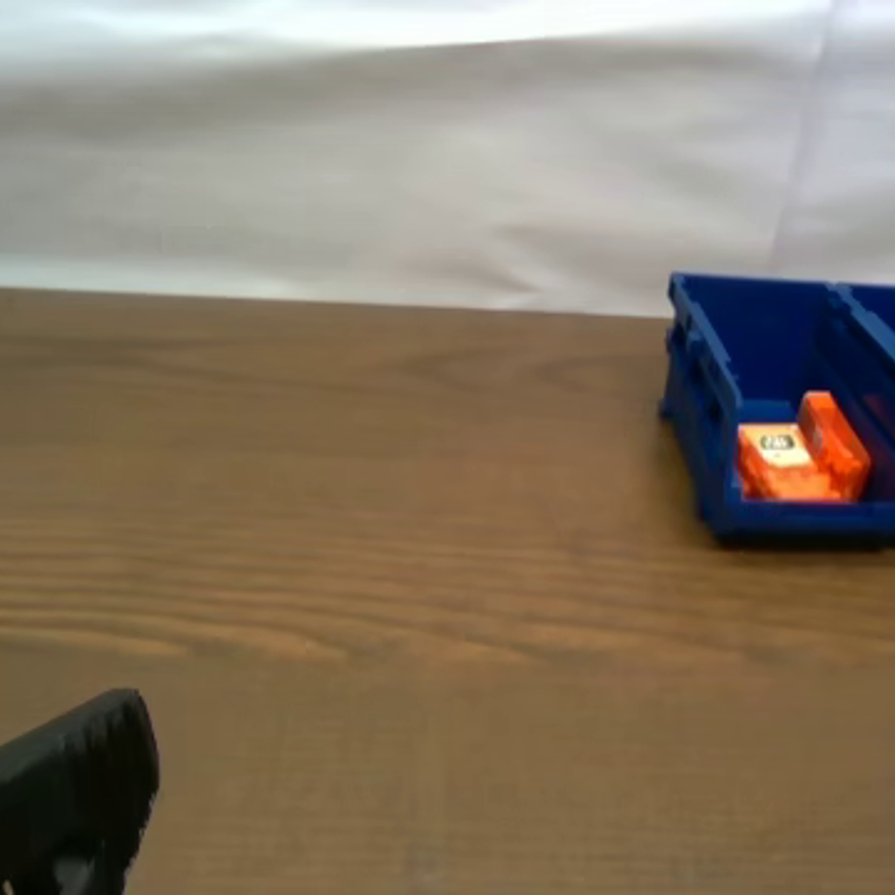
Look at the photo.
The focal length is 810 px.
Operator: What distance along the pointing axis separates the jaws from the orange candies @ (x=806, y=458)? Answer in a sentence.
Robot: To be level with the orange candies @ (x=806, y=458), the gripper must still advance 28.9 cm.
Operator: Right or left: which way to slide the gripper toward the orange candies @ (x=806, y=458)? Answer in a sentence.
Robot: In this image, the orange candies @ (x=806, y=458) sits on the gripper's right.
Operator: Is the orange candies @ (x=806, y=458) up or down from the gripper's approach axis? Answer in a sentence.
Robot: To aim directly at the orange candies @ (x=806, y=458), the end effector must shift, in its own frame, down.
